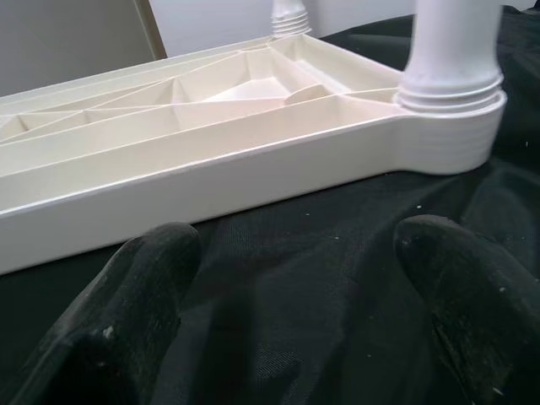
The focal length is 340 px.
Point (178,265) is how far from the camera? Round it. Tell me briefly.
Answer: Point (178,265) is at a depth of 3 in.
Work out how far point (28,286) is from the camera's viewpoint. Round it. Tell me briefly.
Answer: From the viewpoint of this photo, point (28,286) is 6 in away.
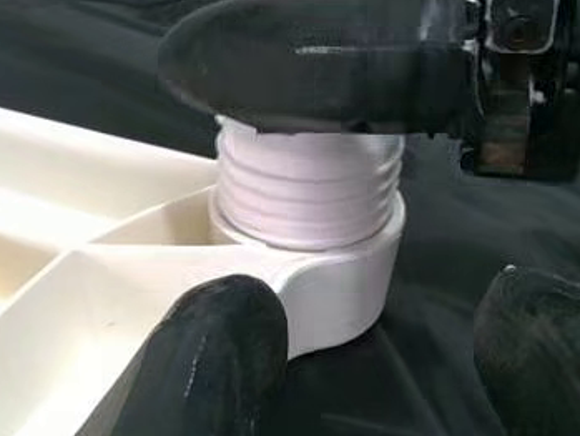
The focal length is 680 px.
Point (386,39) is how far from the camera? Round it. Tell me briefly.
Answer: Point (386,39) is at a depth of 5 in.
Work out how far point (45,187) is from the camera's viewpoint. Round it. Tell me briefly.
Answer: From the viewpoint of this photo, point (45,187) is 8 in away.
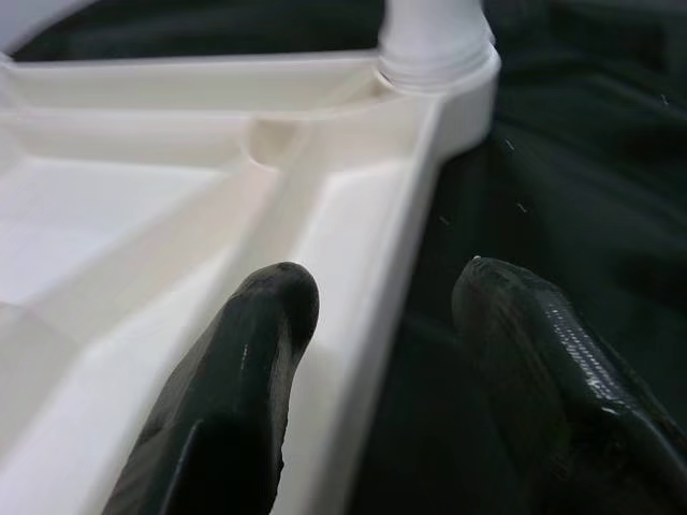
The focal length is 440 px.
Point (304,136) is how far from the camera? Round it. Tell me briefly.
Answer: Point (304,136) is at a depth of 7 in.
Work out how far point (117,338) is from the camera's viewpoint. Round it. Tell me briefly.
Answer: From the viewpoint of this photo, point (117,338) is 6 in away.
